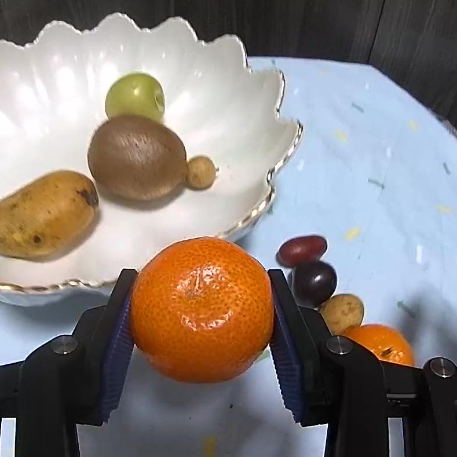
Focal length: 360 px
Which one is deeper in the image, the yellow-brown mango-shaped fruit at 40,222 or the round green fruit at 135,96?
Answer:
round green fruit
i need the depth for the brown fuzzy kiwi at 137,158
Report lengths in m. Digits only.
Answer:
0.207
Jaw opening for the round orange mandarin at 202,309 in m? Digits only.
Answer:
0.040
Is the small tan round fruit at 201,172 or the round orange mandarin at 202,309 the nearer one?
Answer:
round orange mandarin
